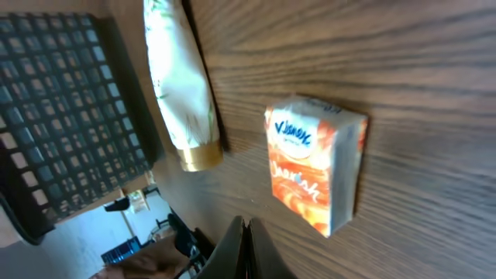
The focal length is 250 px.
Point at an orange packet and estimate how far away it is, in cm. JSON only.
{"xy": [315, 131], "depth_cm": 12.5}
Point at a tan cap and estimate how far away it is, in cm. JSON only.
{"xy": [202, 157], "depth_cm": 26.0}
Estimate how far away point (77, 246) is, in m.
2.896
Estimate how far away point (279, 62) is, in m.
0.166
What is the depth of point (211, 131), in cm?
26.0
